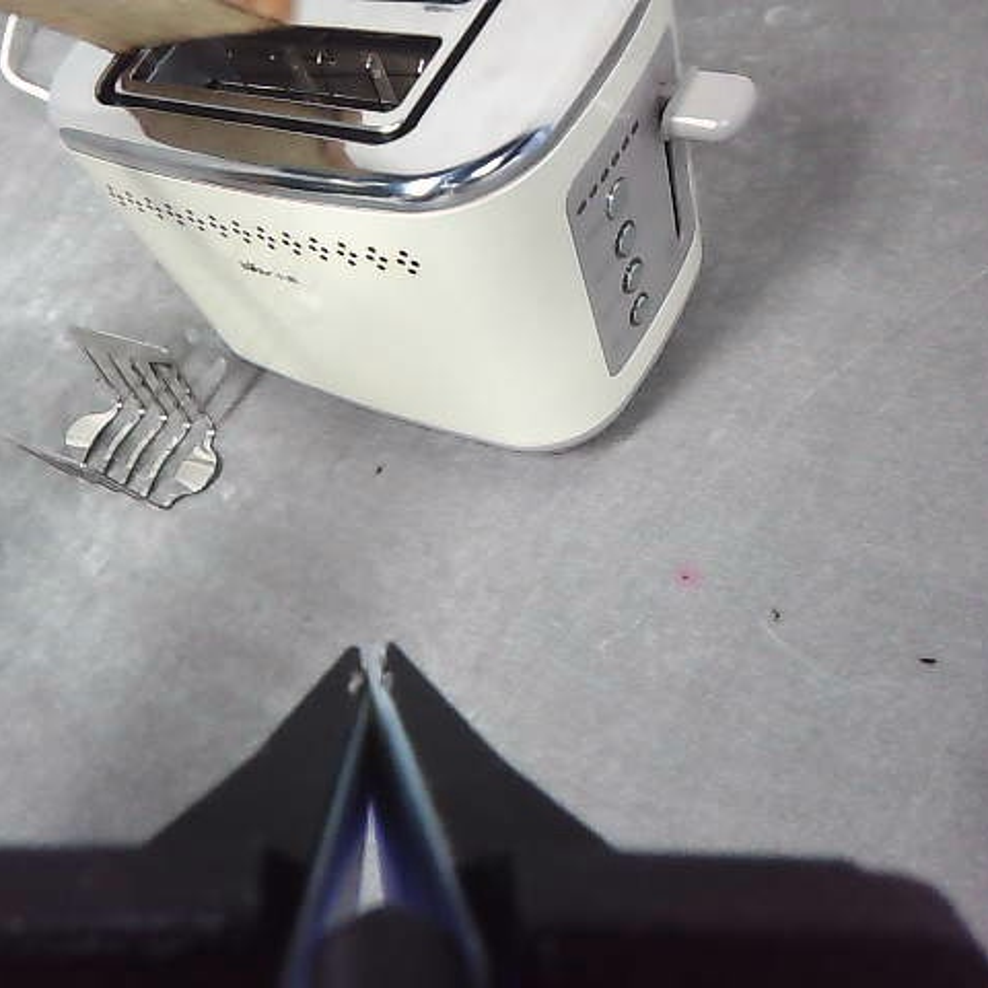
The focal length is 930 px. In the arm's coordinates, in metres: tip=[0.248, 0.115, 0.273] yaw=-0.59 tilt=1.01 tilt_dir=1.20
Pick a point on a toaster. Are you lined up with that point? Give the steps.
Toaster: at (418, 229)
Spot straight below the gripper: (597, 977)
Error right in the picture ≈ -0.015 m
Error up in the picture ≈ 0.200 m
Picture right, in the arm's axes = (cos(yaw), sin(yaw)) = (cos(-0.59), sin(-0.59)) = (0.831, -0.556)
Picture up, in the arm's axes = (-sin(yaw), cos(yaw)) = (0.556, 0.831)
Move = error right · picture right + error up · picture up = -0.015 · (0.831, -0.556) + 0.200 · (0.556, 0.831) = (0.099, 0.175) m
Target = tip + move = (0.248, 0.115) + (0.099, 0.175) = (0.347, 0.290) m
Length of the move = √(0.099² + 0.175²) = 0.201 m
Lined up (within 0.02 m)? 0.201 ≥ 0.02, so no
